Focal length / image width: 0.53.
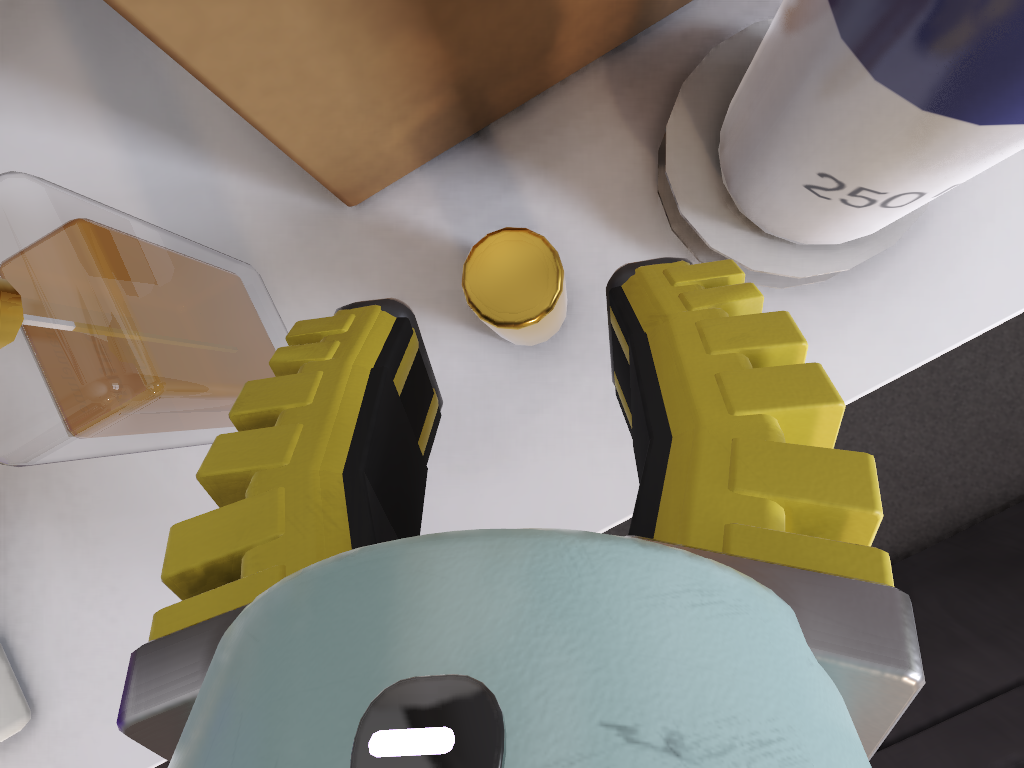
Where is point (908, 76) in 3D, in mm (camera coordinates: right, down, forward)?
(57, -44, 80)

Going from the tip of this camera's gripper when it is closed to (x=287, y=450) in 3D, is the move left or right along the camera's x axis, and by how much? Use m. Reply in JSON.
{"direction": "left", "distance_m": 0.035}

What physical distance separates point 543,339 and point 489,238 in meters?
0.04

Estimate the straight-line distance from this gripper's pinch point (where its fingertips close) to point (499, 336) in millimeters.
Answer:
57

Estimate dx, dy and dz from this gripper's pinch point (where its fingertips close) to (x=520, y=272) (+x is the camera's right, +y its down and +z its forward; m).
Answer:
(0.001, -0.023, 0.014)

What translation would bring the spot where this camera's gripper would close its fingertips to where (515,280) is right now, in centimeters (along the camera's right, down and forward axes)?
(0.0, -2.2, 1.4)

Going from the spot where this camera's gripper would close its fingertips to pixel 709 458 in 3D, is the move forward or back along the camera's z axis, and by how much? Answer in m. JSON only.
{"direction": "back", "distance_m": 0.048}

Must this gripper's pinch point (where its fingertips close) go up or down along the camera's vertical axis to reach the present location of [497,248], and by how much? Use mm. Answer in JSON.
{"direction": "up", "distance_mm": 29}

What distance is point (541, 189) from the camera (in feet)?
0.57

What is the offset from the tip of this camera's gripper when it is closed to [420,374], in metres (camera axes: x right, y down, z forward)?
(-0.021, 0.001, 0.001)

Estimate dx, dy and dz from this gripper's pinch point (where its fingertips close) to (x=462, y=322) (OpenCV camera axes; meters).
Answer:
(-0.017, -0.016, 0.057)

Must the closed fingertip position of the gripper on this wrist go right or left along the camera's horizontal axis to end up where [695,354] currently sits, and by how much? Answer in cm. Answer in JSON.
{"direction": "right", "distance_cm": 2.7}

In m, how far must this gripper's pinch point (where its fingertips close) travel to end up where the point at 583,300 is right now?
0.06

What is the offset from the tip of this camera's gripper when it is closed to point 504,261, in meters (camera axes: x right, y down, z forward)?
(-0.003, -0.026, 0.014)

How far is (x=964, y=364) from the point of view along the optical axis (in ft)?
3.03

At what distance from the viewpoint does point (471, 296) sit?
0.13 m

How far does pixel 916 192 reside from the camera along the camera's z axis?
109mm

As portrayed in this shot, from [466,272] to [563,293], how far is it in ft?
0.08

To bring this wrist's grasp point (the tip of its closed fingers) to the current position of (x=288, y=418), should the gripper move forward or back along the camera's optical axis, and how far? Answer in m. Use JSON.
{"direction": "back", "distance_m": 0.027}

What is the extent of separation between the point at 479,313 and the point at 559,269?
0.85 inches
